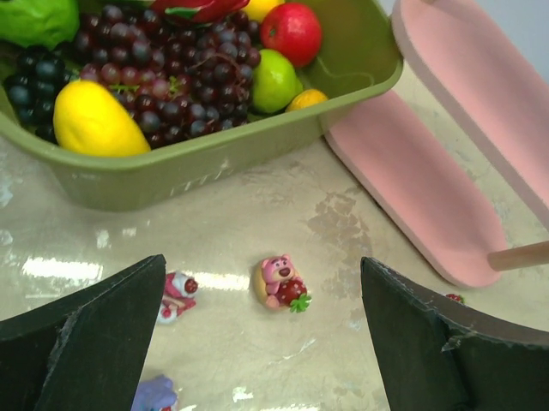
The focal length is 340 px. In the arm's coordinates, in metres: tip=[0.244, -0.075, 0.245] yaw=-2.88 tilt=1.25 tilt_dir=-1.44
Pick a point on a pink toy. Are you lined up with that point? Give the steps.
Pink toy: at (182, 287)
Spot straight below the gripper: (188, 308)
Gap right in the picture ≈ -0.013 m
Gap up in the picture ≈ 0.013 m
Picture right, in the arm's axes = (cos(yaw), sin(yaw)) = (cos(-2.88), sin(-2.88)) = (-0.966, -0.259)
Picture up, in the arm's axes = (-sin(yaw), cos(yaw)) = (0.259, -0.966)
Move = gap right × picture right + gap up × picture up = -0.013 × (-0.966, -0.259) + 0.013 × (0.259, -0.966) = (0.016, -0.009) m
Target = tip + move = (0.244, -0.075) + (0.016, -0.009) = (0.260, -0.084) m
Length of the move = √(0.016² + (-0.009)²) = 0.018 m
Lined up (within 0.02 m)? 0.018 < 0.02, so yes
